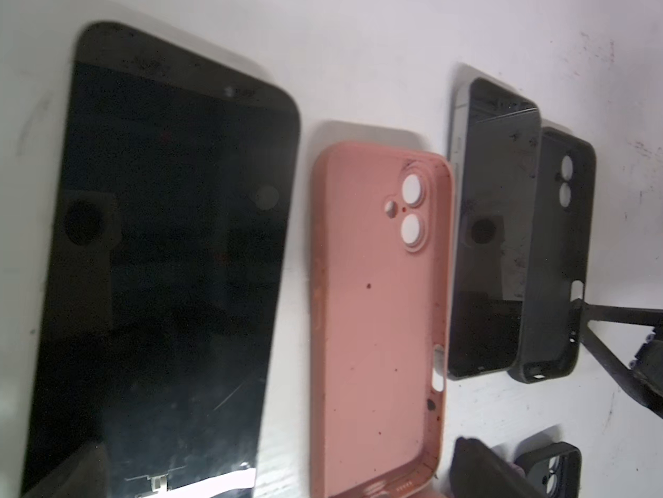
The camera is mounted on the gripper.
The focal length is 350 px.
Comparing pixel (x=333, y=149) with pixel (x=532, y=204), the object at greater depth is pixel (x=532, y=204).
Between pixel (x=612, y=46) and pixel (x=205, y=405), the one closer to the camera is pixel (x=205, y=405).
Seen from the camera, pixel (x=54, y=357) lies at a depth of 8 centimeters.
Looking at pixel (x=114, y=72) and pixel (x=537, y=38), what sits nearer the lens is pixel (x=114, y=72).
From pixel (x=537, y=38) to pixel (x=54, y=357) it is 30 centimeters.
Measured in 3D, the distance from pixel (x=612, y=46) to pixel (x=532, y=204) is 18 centimeters.
